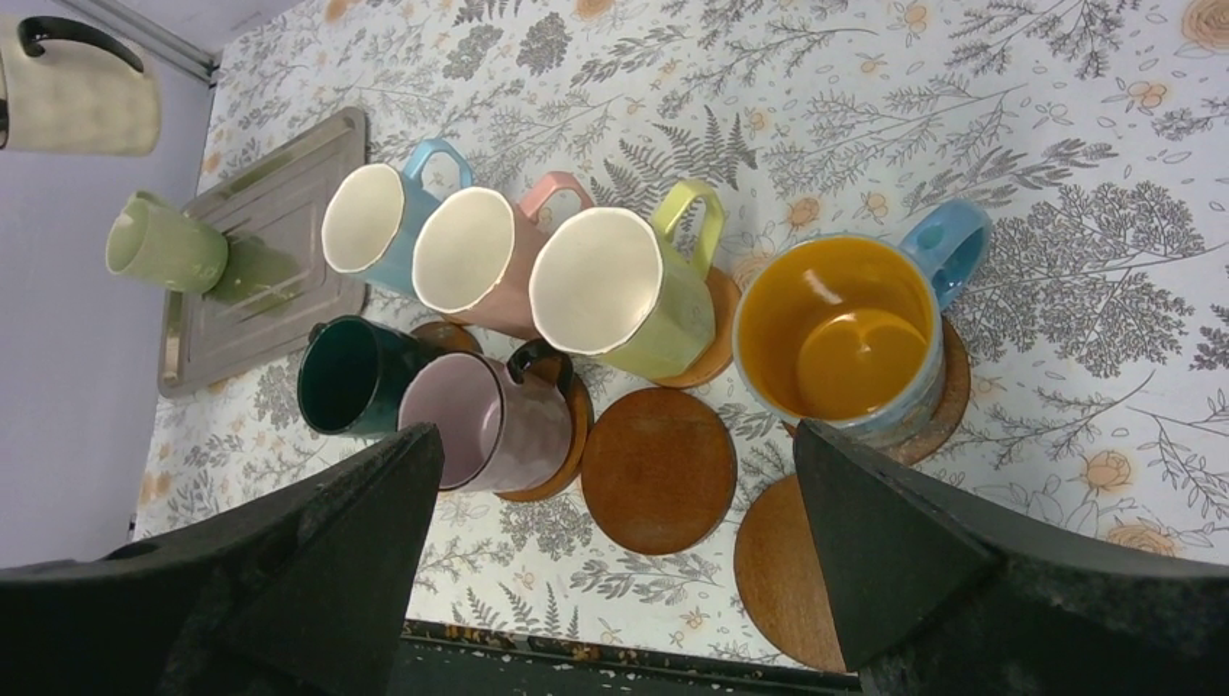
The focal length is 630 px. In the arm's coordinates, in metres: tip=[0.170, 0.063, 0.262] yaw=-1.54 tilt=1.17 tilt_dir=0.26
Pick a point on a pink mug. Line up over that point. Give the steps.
Pink mug: pixel (505, 416)
Where the gripper would land: (830, 477)
Offset right in the image ≈ -0.164 m
Offset up in the image ≈ 0.035 m
Image right, in the arm's axes = (cos(yaw), sin(yaw)) = (cos(-1.54), sin(-1.54)) = (0.031, -1.000)
Image up, in the arm's axes = (-sin(yaw), cos(yaw)) = (1.000, 0.031)
Move = offset right · image right + offset up · image up = -0.164 · (0.031, -1.000) + 0.035 · (1.000, 0.031) = (0.030, 0.165) m
New position = tip + move = (0.170, 0.063) + (0.030, 0.165) = (0.200, 0.228) m
Distance to move = √(0.030² + 0.165²) = 0.168 m
Lined up before the move (within 0.02 m)? 0.168 ≥ 0.02, so no
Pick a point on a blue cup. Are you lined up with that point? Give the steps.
Blue cup: pixel (381, 206)
Where the gripper would land: (830, 477)
Offset right in the image ≈ -0.272 m
Offset up in the image ≈ 0.191 m
Image right, in the arm's axes = (cos(yaw), sin(yaw)) = (cos(-1.54), sin(-1.54)) = (0.031, -1.000)
Image up, in the arm's axes = (-sin(yaw), cos(yaw)) = (1.000, 0.031)
Move = offset right · image right + offset up · image up = -0.272 · (0.031, -1.000) + 0.191 · (1.000, 0.031) = (0.183, 0.278) m
New position = tip + move = (0.170, 0.063) + (0.183, 0.278) = (0.353, 0.341) m
Distance to move = √(0.183² + 0.278²) = 0.333 m
Lined up (within 0.02 m)? 0.333 ≥ 0.02, so no
